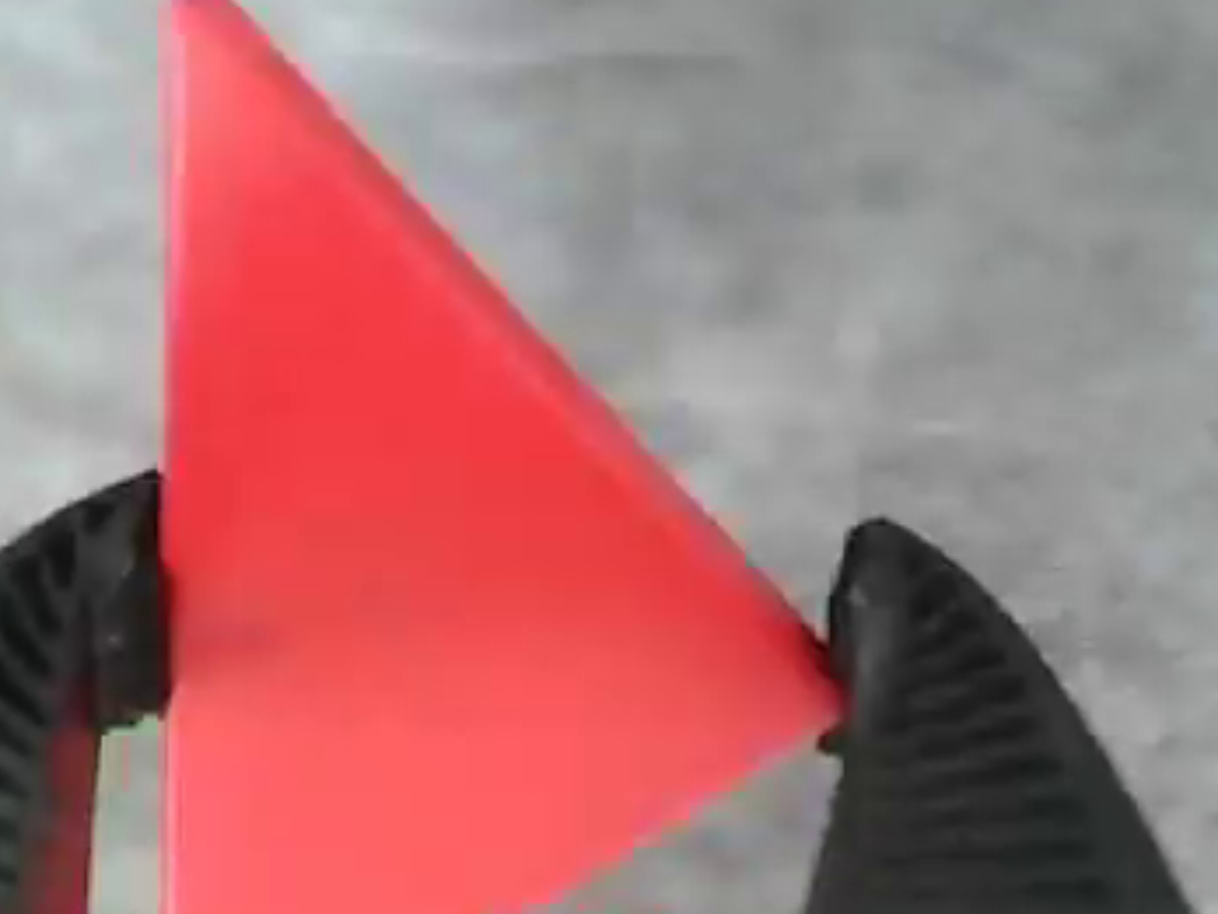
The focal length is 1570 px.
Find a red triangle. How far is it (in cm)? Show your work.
Position in the image: (474, 653)
Endpoints: (166, 551), (736, 551)
Apparent size = 736 - 166 = 570 px
Physical size ≈ 4.2 cm
Distance from the camera = focal length · physical size / apparent size = 1570 · 4.2 / 570 = 11.6 cm
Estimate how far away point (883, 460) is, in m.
0.185
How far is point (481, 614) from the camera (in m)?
0.116
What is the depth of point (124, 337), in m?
0.180
